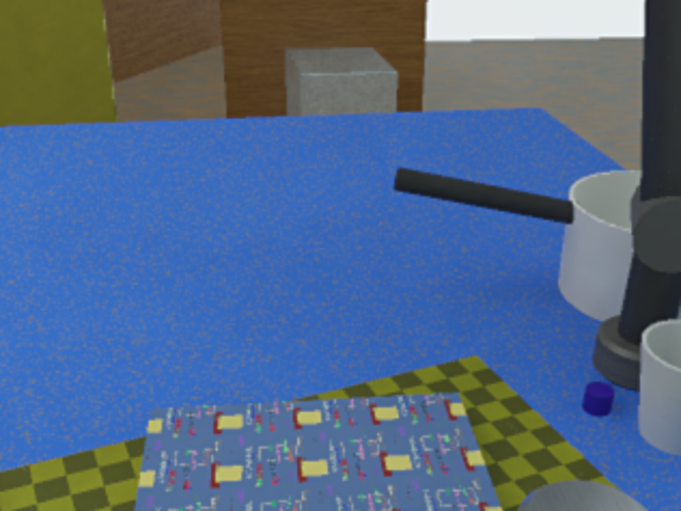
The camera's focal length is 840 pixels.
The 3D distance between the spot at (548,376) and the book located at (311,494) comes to 25.5 centimeters.
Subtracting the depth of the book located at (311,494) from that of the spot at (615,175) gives 32.9 centimeters.
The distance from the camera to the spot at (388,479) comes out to 53.9 centimeters.
